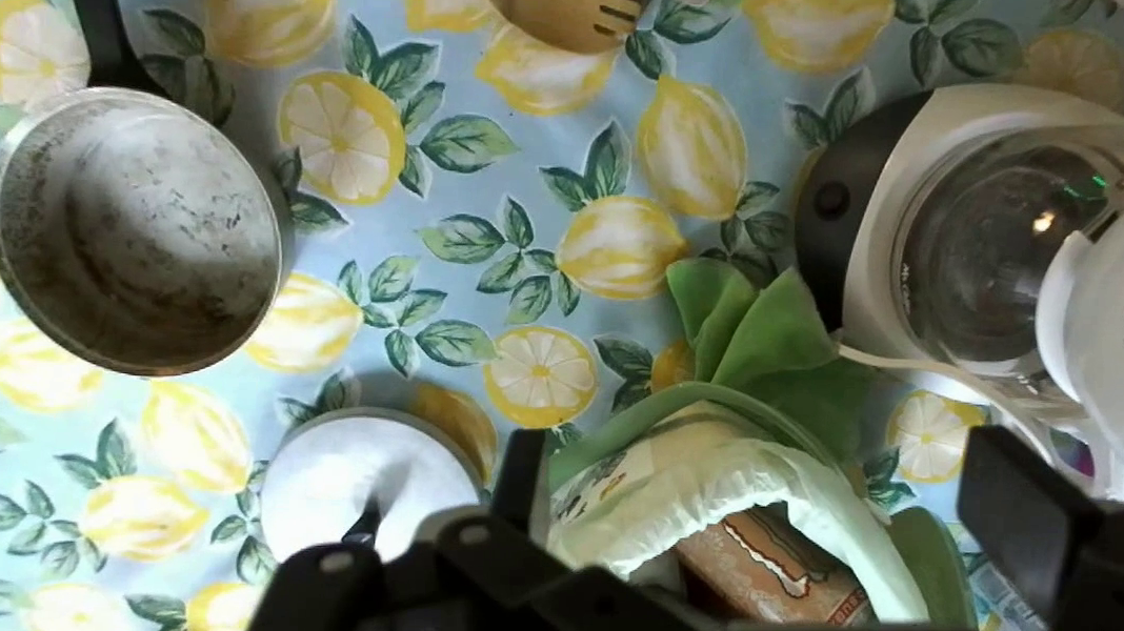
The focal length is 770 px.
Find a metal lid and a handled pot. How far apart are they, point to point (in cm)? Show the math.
Metal lid: pixel (337, 482), depth ≈ 52.8 cm
Handled pot: pixel (137, 230), depth ≈ 48.9 cm
Difference across the image ≈ 20.0 cm
Depth difference = 52.8 - 48.9 = 3.9 cm
Distance = √(difference across the image² + depth difference²) = √(20.0² + 3.9²) = 20.4 cm
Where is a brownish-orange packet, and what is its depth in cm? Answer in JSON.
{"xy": [766, 578], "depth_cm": 41.9}
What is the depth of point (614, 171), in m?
0.492
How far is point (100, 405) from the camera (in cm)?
52.7
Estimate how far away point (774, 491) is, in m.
0.335
